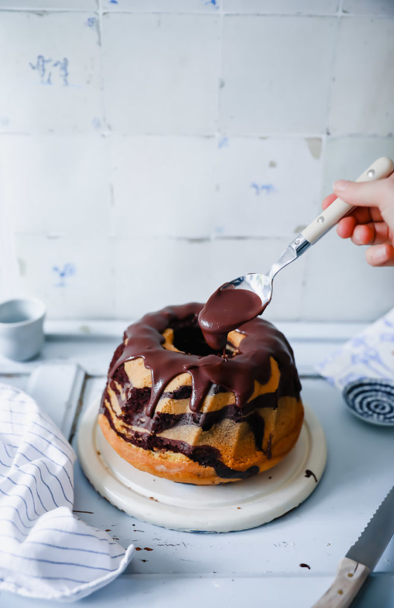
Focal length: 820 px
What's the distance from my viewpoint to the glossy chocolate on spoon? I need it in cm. 91.8
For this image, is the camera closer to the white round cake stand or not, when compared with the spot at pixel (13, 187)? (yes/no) Yes.
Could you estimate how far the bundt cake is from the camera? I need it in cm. 86.9
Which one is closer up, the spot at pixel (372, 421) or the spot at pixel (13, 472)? spot at pixel (13, 472)
